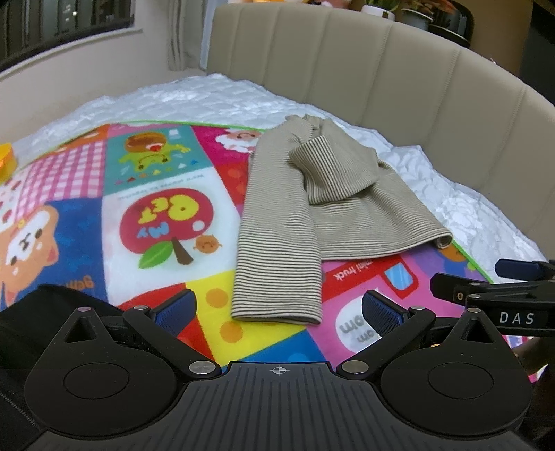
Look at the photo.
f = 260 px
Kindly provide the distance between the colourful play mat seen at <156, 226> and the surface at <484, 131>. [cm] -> 69.9 cm
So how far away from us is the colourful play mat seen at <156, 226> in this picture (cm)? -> 31.1 cm
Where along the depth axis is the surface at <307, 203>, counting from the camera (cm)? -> 36.1 cm
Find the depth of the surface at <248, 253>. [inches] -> 11.1 in
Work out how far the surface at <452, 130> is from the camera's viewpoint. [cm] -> 49.7 cm
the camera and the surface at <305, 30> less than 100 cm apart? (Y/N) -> Y
